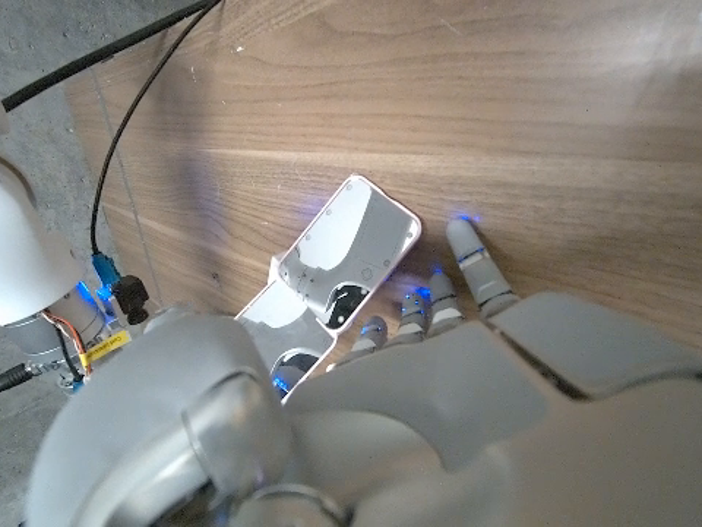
From where the picture was taken, the spot at <677, 284> is about 5.5 inches away.
Of the spot at <440, 34> and the spot at <345, 152>, the more distant from the viewpoint is the spot at <345, 152>.
The spot at <399, 255> has a depth from the camera of 8.0 inches.
The camera is separated from the spot at <660, 160> by 5.2 inches.
The camera sees the spot at <242, 57> at a depth of 10.8 inches.
The spot at <399, 255> and the spot at <345, 152> are 3.2 inches apart.
From where the picture was taken, the spot at <492, 133> is about 6.6 inches away.
